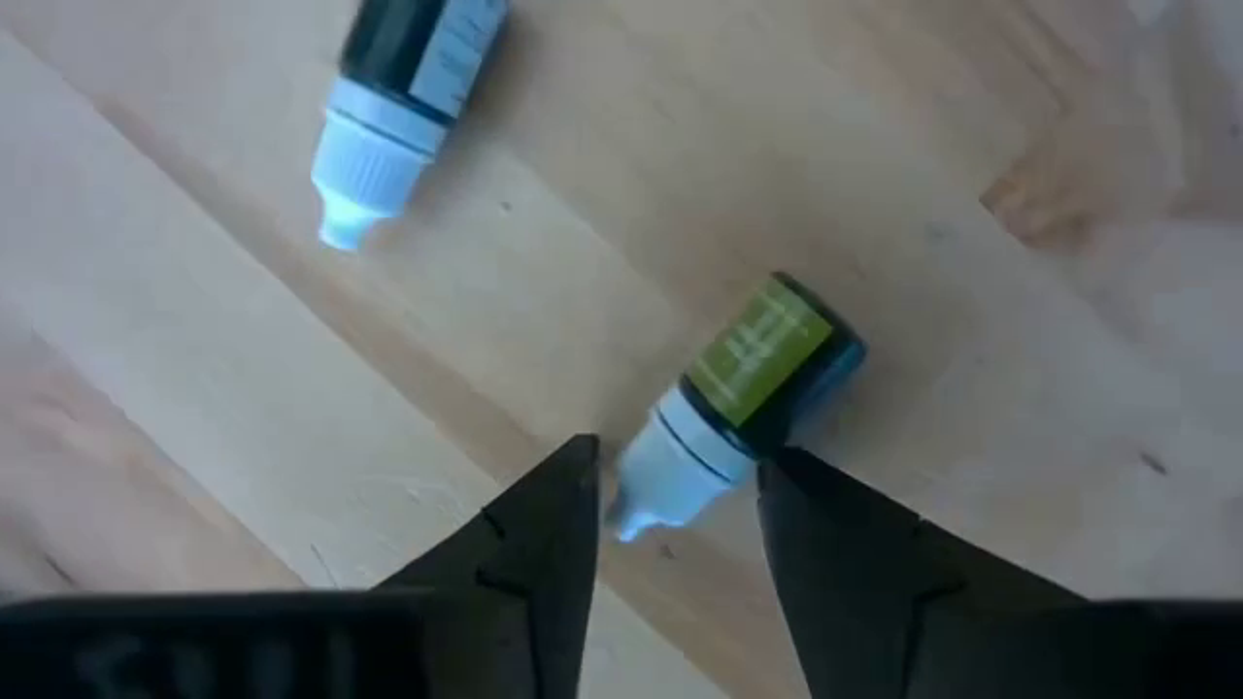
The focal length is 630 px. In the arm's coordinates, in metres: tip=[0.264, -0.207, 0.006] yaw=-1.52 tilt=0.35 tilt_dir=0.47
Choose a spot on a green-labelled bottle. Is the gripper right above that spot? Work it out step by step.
Green-labelled bottle: at (756, 369)
Spot straight below the gripper: (685, 466)
Offset right in the picture ≈ 0.012 m
Offset up in the picture ≈ 0.017 m
Picture right, in the arm's axes = (cos(yaw), sin(yaw)) = (cos(-1.52), sin(-1.52)) = (0.051, -0.999)
Picture up, in the arm's axes = (-sin(yaw), cos(yaw)) = (0.999, 0.051)
Move = offset right × picture right + offset up × picture up = 0.012 × (0.051, -0.999) + 0.017 × (0.999, 0.051) = (0.018, -0.011) m
New position = tip + move = (0.264, -0.207) + (0.018, -0.011) = (0.282, -0.218) m
Distance to move = √(0.018² + (-0.011)²) = 0.021 m
Lined up (within 0.02 m)? 0.021 ≥ 0.02, so no
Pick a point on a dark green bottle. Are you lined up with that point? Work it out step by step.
Dark green bottle: at (399, 88)
Spot straight below the gripper: (685, 466)
Offset right in the picture ≈ -0.044 m
Offset up in the picture ≈ 0.061 m
Picture right, in the arm's axes = (cos(yaw), sin(yaw)) = (cos(-1.52), sin(-1.52)) = (0.051, -0.999)
Picture up, in the arm's axes = (-sin(yaw), cos(yaw)) = (0.999, 0.051)
Move = offset right × picture right + offset up × picture up = -0.044 × (0.051, -0.999) + 0.061 × (0.999, 0.051) = (0.059, 0.047) m
New position = tip + move = (0.264, -0.207) + (0.059, 0.047) = (0.323, -0.160) m
Distance to move = √(0.059² + 0.047²) = 0.075 m
Lined up (within 0.02 m)? 0.075 ≥ 0.02, so no
